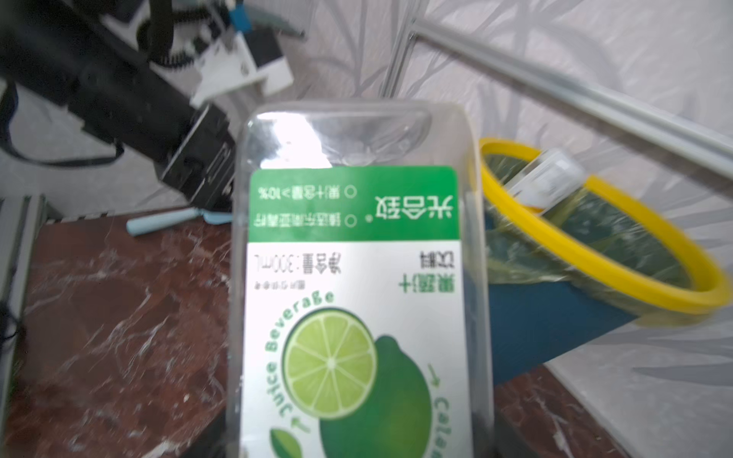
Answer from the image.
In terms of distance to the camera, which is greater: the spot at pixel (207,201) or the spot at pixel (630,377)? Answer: spot at pixel (630,377)
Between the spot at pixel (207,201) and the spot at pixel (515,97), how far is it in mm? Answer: 558
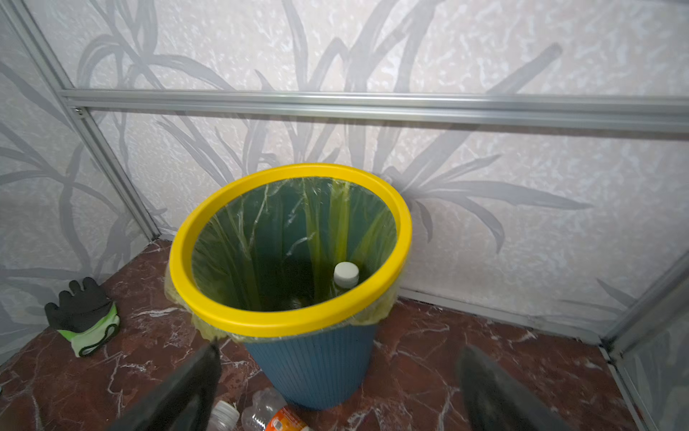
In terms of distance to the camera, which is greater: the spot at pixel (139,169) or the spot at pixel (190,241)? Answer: spot at pixel (139,169)
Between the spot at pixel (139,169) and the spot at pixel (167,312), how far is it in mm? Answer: 375
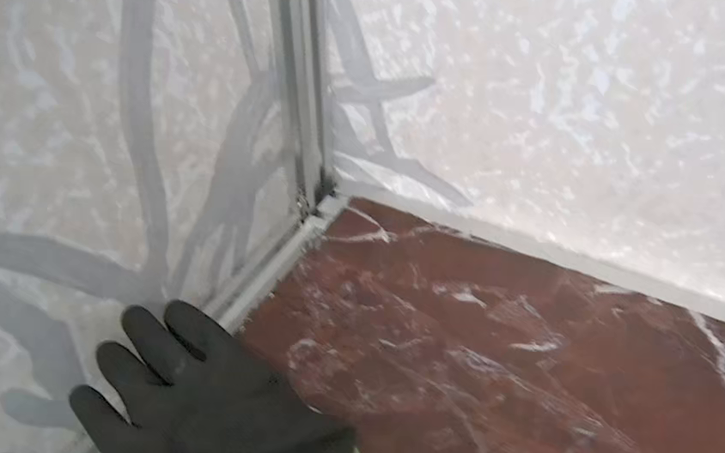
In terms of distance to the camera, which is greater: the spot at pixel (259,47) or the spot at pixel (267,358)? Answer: spot at pixel (259,47)
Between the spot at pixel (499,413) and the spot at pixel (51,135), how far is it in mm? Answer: 291
